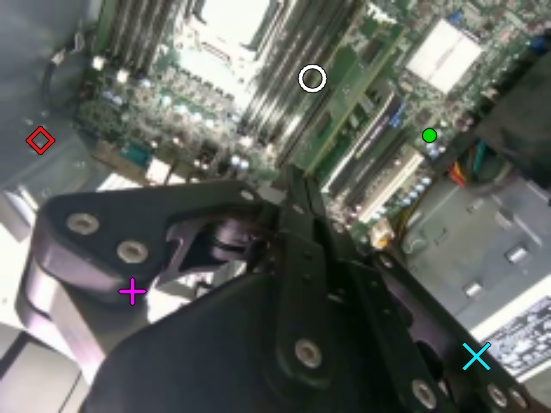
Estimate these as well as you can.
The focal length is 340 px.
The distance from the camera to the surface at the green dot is 0.310 meters.
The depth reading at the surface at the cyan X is 0.092 meters.
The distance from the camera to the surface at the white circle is 0.285 meters.
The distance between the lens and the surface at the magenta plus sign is 0.070 meters.
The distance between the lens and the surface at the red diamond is 0.241 meters.
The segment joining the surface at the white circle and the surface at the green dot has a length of 0.120 meters.
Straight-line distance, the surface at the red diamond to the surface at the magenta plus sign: 0.229 meters.
